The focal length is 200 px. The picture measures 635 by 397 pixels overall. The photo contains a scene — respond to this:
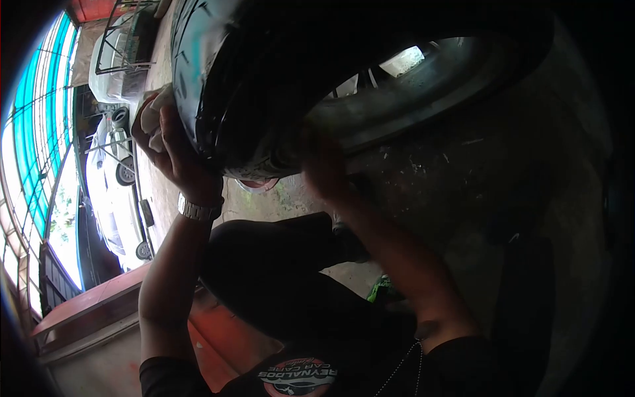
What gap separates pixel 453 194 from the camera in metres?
0.465

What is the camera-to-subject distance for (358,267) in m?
0.735

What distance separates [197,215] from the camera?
0.695 feet

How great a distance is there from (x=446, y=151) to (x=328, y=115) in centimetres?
37.6

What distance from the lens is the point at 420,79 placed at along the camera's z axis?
33.5cm

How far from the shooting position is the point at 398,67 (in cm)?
36.9

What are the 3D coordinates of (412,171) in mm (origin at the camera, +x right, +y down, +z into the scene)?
(299, -96, 530)

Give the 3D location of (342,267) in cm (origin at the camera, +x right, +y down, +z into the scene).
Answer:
(13.3, 24.6, 77.2)

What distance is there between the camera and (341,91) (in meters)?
0.410

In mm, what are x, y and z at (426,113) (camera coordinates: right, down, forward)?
(271, -210, 375)

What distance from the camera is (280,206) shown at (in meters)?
0.868

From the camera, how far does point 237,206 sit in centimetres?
106.0

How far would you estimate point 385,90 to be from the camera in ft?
1.303
